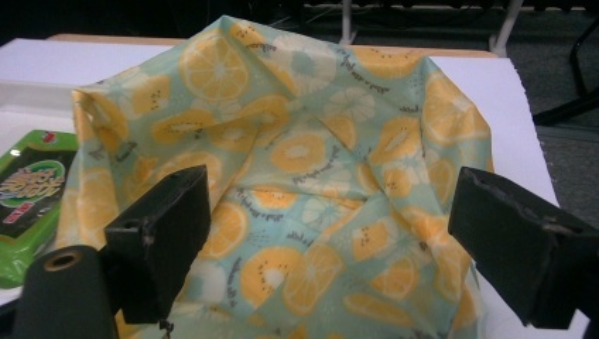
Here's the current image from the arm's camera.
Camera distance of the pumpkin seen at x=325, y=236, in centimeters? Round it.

The camera can't see the pumpkin from here.

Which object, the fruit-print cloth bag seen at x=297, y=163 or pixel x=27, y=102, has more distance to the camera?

Comparing the fruit-print cloth bag seen at x=297, y=163 with pixel x=27, y=102, the object at greater depth is pixel x=27, y=102.

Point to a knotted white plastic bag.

There isn't a knotted white plastic bag in this view.

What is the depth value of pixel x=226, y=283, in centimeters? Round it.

The distance from the camera to pixel x=226, y=283 is 21 centimetres.

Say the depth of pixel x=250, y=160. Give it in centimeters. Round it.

In this image, the depth of pixel x=250, y=160 is roughly 27 centimetres.

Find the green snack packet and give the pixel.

x=24, y=194

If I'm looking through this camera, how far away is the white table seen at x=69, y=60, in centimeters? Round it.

Measured from the camera, the white table seen at x=69, y=60 is 47 centimetres away.

